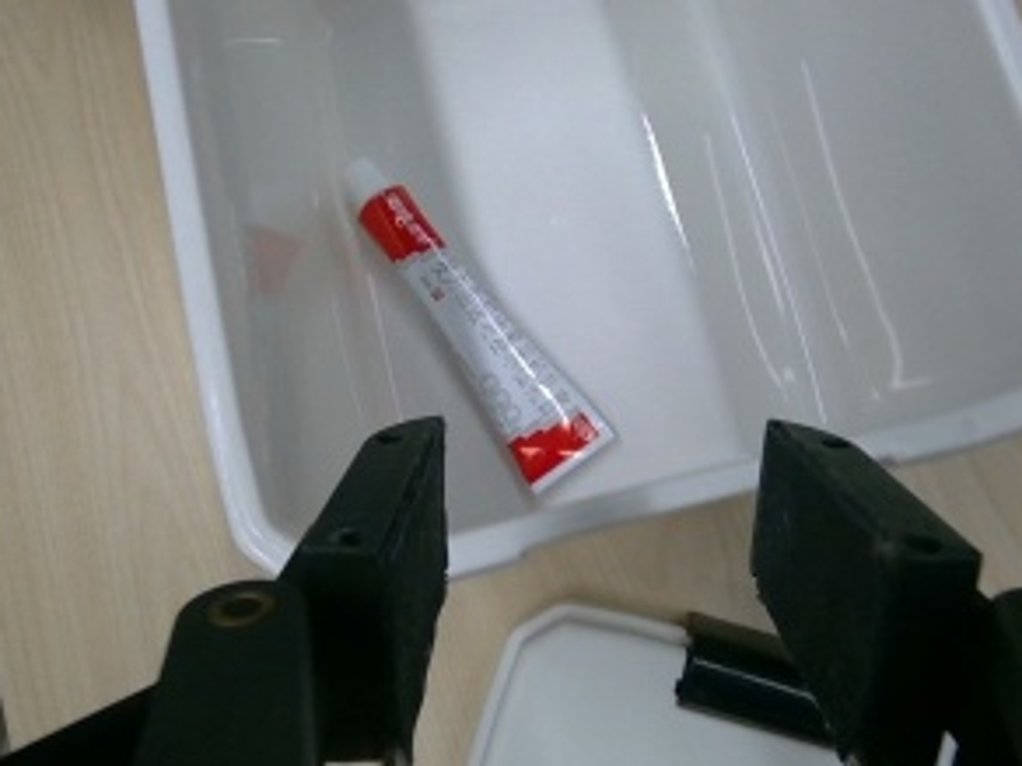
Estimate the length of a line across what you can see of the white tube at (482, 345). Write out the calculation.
Physical size ≈ 13.9 cm
Opposite edges: (351, 175), (573, 463)
Size in the image = √((573 - 351)² + (463 - 175)²) = 364 px
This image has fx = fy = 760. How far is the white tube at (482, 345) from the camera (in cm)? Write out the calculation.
Distance from the camera = focal length × physical size / size in the image = 760 × 13.9 / 364 = 29.0 cm
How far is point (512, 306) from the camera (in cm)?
28.1
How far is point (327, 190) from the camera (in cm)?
29.6
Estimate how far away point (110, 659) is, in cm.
26.9
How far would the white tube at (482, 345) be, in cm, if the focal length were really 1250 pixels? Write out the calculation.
Distance from the camera = focal length × physical size / size in the image = 1250 × 13.9 / 364 = 47.7 cm
